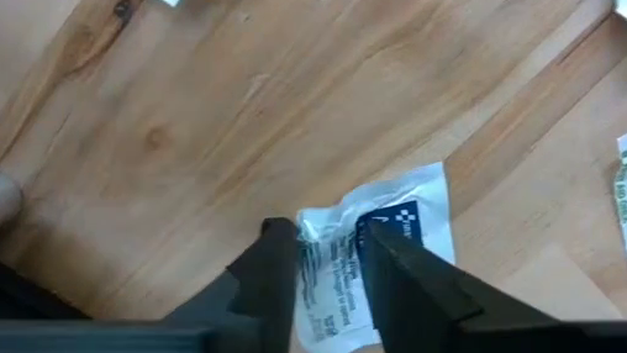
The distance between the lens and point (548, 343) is 41 mm.
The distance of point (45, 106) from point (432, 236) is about 92 mm.
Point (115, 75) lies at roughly 78 mm from the camera.
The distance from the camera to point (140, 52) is 77 mm.
